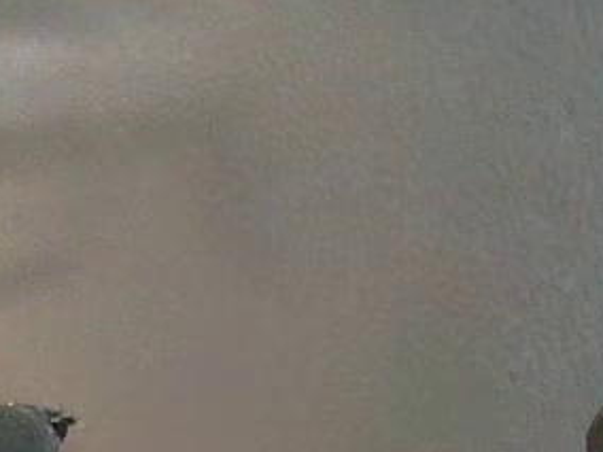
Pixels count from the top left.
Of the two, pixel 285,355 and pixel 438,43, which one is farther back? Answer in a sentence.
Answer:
Pixel 285,355 is the farther one.
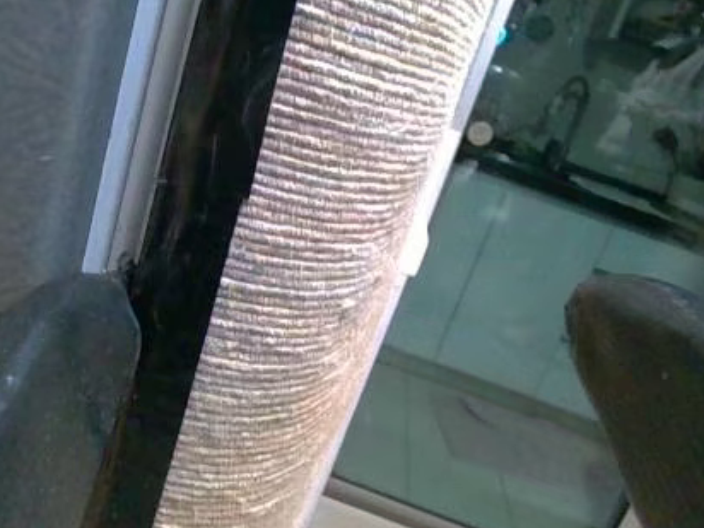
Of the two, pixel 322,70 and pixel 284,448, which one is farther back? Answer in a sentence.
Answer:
Pixel 284,448 is the farther one.
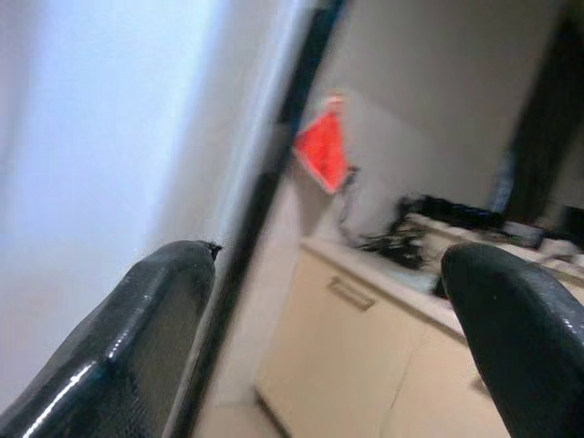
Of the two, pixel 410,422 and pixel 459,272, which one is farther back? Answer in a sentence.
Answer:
Pixel 410,422 is the farther one.
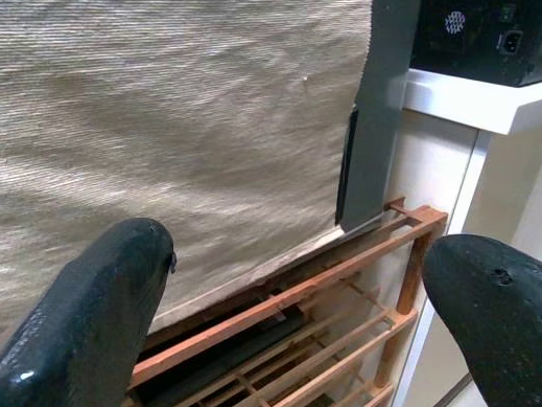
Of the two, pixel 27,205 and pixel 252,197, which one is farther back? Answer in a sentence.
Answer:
Pixel 252,197 is the farther one.
